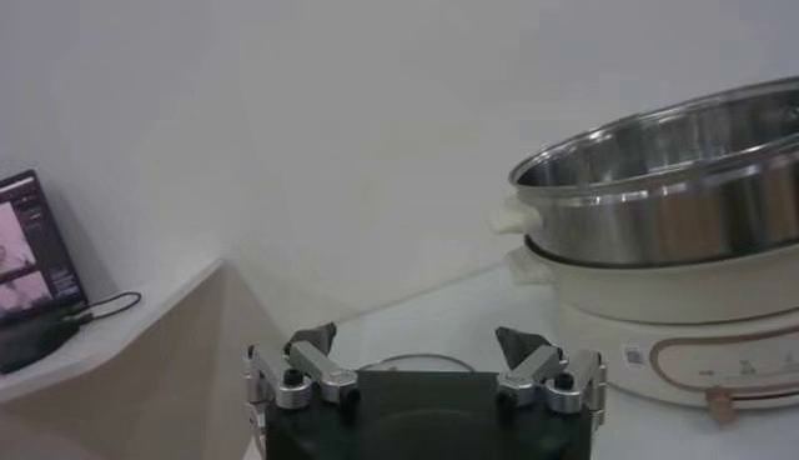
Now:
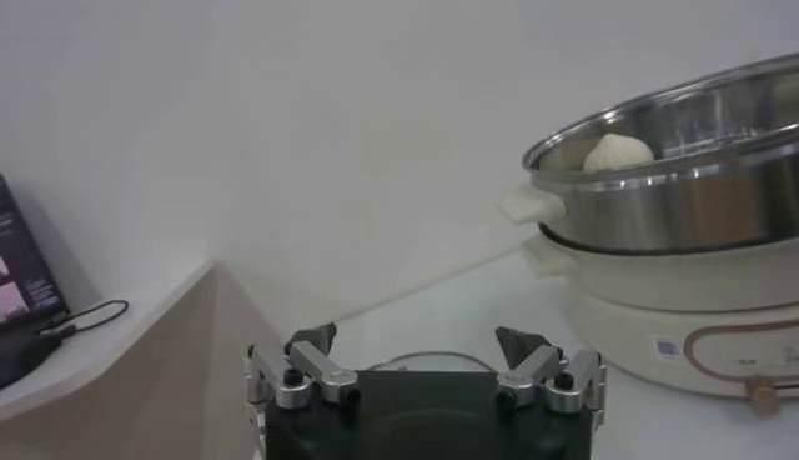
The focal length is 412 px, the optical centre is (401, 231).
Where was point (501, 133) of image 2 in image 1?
[501, 146]
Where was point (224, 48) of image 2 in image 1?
[240, 59]
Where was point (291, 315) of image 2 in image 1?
[295, 315]
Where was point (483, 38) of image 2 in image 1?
[486, 55]
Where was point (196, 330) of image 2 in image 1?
[204, 324]
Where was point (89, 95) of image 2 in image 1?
[115, 100]
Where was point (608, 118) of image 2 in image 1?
[595, 137]
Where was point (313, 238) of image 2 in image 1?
[318, 241]
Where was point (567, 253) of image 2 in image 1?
[545, 264]
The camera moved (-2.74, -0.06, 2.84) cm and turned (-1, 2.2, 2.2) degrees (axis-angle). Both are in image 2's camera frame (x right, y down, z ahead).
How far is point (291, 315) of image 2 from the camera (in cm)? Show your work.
Match in image 1: (295, 315)
Lens distortion: small
With the camera's turn undone = (295, 315) rotated by (1, -2.2, -2.2) degrees = (282, 313)
Shift in x = 282 − 291 = -9 px, too small to triangulate
Estimated depth ≈ 77.3 cm
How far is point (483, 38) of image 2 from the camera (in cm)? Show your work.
Match in image 1: (486, 55)
Lens distortion: small
With the camera's turn undone = (486, 55) rotated by (1, -2.2, -2.2) degrees = (463, 45)
Shift in x = 463 − 483 = -20 px
Pixels from centre = 463 − 401 = 62 px
Depth = (focal length × move right − pixels from centre × move ahead) ÷ shift = (412 × (-2.74) − 62 × 2.84) ÷ (-20) = (-1128.88 − 176.08) ÷ (-20) = -1304.96 ÷ (-20) = 65.2 cm
